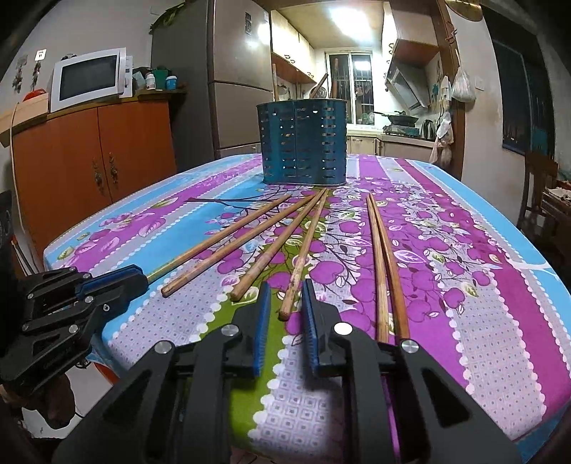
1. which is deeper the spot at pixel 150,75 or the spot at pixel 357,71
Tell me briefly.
It would be the spot at pixel 357,71.
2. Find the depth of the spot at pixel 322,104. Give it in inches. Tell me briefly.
It's roughly 10.8 inches from the lens.
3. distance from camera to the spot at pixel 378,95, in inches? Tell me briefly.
The camera is 108.0 inches from the spot at pixel 378,95.
